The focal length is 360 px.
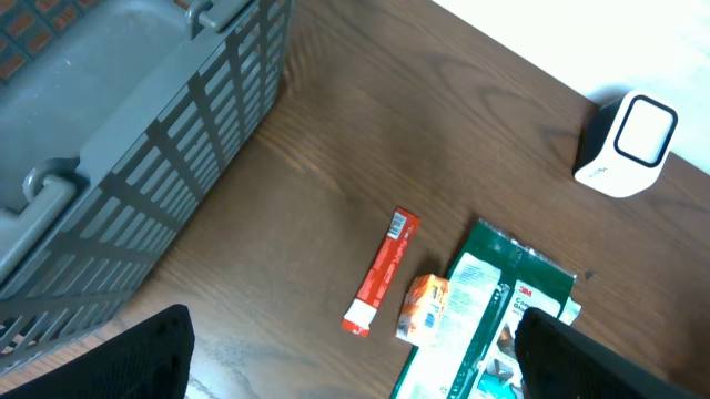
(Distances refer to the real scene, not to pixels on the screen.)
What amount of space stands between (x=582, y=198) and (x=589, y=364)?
0.531 meters

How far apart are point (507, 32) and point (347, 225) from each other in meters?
0.384

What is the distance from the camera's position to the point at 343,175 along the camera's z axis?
0.456 m

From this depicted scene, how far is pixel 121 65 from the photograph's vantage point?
419 mm

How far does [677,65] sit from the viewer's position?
0.463m

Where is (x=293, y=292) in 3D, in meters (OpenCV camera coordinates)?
(-0.073, 0.105, 0.409)

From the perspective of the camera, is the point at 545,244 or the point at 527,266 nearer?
the point at 527,266

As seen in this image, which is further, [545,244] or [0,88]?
[545,244]

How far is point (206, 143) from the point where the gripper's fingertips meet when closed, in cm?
24.1

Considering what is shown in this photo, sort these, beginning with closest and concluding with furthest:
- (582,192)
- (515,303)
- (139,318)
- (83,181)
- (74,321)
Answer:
(83,181)
(74,321)
(139,318)
(515,303)
(582,192)

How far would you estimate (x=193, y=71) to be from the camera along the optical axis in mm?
203

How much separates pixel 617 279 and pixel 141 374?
0.586 m

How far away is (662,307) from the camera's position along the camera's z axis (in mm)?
495

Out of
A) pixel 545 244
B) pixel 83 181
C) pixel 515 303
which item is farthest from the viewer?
pixel 545 244

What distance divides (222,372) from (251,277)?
0.332ft

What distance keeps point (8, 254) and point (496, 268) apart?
1.369 feet

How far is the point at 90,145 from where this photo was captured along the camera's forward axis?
0.593 feet

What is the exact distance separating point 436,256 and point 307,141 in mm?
218

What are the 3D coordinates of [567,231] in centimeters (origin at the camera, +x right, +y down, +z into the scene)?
(29.2, 4.4, 49.7)

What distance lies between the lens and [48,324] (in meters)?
0.226

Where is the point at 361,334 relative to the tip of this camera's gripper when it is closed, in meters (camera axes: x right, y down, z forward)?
(0.005, 0.120, 0.315)

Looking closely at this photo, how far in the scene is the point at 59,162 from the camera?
0.165m

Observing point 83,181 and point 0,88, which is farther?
point 0,88

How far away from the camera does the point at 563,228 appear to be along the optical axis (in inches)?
19.55

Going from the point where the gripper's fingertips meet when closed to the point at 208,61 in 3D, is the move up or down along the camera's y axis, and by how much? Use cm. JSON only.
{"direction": "up", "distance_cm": 11.5}

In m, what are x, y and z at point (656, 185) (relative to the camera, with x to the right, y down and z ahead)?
(0.458, -0.022, 0.547)

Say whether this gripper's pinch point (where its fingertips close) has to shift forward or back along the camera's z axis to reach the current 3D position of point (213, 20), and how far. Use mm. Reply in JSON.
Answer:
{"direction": "forward", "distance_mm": 109}
